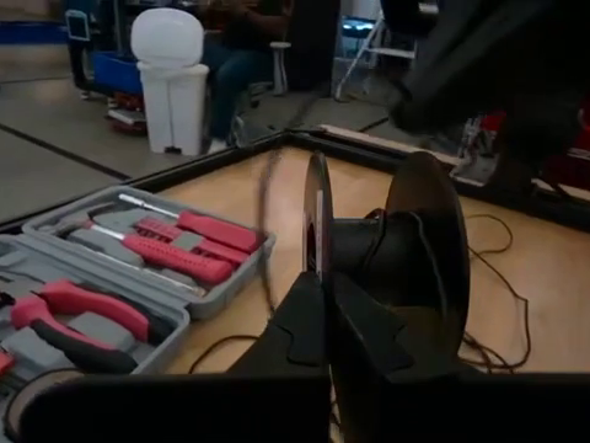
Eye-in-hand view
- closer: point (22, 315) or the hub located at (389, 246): hub located at (389, 246)
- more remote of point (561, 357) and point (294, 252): point (294, 252)
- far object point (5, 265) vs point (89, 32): point (89, 32)
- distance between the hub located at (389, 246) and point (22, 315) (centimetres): 25.4
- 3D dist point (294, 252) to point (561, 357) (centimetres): 23.9
